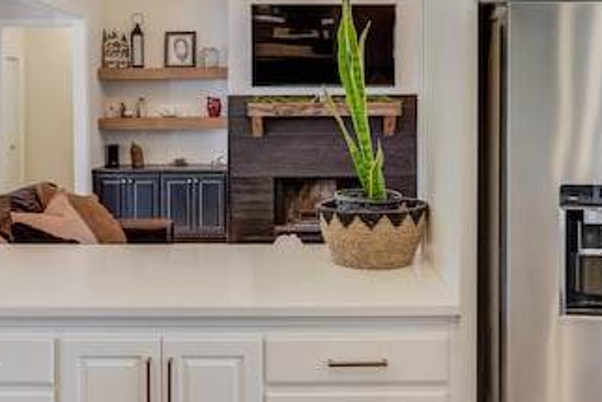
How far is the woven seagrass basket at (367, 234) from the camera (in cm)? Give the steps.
Edges: (320, 229), (426, 228)
Real size ~ 33.6 cm
Size in the image = sqrt((426 - 320)**2 + (229 - 228)**2) = 106 px
Focal length ~ 660 px
Depth = focal length * real size / size in the image = 660 * 33.6 / 106 = 209.2 cm
